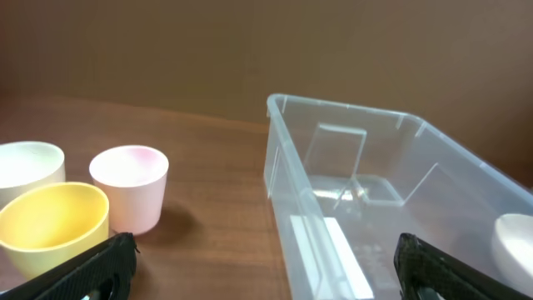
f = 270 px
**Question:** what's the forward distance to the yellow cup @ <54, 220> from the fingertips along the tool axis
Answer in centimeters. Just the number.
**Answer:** 12.4

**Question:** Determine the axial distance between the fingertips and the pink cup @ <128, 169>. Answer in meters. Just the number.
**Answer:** 0.207

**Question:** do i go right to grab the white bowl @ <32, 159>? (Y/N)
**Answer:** N.

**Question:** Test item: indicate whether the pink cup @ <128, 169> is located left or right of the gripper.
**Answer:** left

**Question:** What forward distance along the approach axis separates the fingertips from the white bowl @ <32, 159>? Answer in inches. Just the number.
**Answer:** 7.0

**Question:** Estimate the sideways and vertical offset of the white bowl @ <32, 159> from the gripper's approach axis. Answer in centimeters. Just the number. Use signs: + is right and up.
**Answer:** [-24.8, -6.0]

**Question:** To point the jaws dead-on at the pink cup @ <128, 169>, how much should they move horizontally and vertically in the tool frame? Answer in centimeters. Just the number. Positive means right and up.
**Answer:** [-16.5, -8.9]

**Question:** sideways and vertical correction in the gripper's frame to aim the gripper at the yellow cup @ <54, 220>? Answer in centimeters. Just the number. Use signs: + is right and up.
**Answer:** [-19.8, -9.6]

